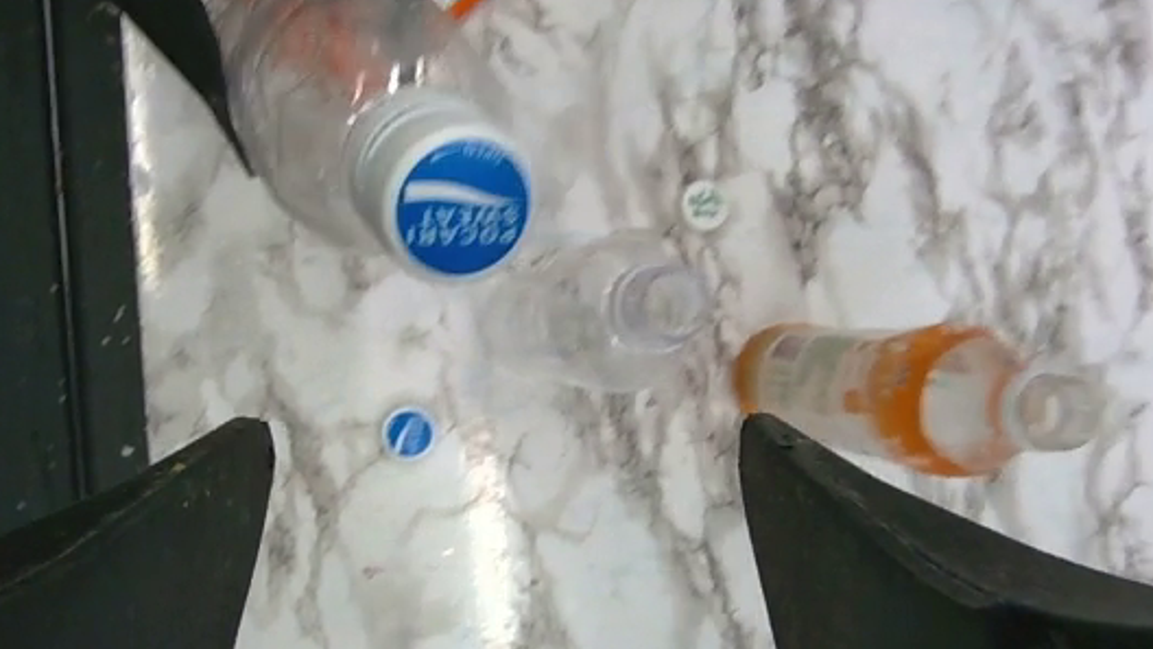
<question>What is the camera-relative position of the orange bottle, in mm, with the axes x right, y down, z forward?</question>
<answer>148, 32, 346</answer>
